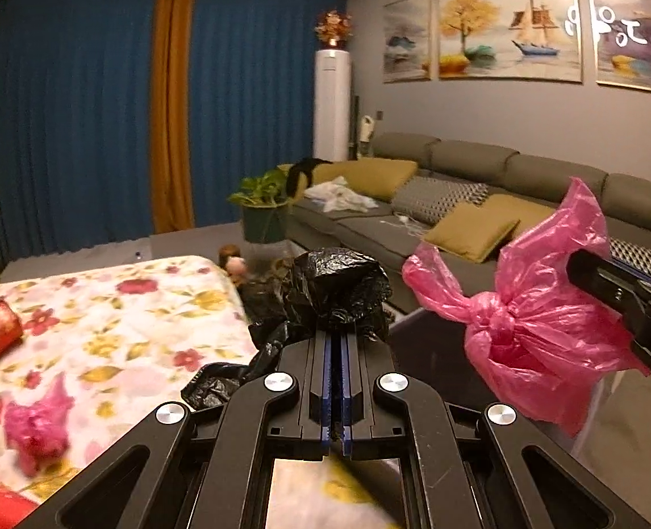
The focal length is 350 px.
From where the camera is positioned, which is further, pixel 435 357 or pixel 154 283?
pixel 154 283

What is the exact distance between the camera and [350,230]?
1.982m

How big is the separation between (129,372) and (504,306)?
373 millimetres

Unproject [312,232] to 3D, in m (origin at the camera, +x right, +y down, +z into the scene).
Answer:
(-0.093, -0.221, 2.402)

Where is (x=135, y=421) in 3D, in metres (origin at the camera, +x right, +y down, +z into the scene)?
(-0.180, 0.154, 0.270)

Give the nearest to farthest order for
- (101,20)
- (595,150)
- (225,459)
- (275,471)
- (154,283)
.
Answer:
(225,459)
(275,471)
(154,283)
(595,150)
(101,20)

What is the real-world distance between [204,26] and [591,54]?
300.4 centimetres

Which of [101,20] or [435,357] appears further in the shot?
[101,20]

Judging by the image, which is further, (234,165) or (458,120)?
(234,165)

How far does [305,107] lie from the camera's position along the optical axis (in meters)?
3.147

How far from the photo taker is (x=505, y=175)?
181.9 cm

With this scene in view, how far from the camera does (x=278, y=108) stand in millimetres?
3018

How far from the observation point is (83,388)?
0.294m

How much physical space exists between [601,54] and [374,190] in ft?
6.099

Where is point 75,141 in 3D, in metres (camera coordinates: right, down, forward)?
(-2.103, -0.954, 2.188)

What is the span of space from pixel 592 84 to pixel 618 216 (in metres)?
0.781

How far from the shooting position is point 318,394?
0.253 ft

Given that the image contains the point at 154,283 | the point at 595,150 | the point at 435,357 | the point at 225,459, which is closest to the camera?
the point at 225,459

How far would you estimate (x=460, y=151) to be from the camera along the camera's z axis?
212.2 cm

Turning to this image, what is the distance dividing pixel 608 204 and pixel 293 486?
6.159 ft

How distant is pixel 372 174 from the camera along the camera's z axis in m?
2.554

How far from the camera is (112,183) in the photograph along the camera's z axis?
248.9cm

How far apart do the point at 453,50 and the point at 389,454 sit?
2.762m
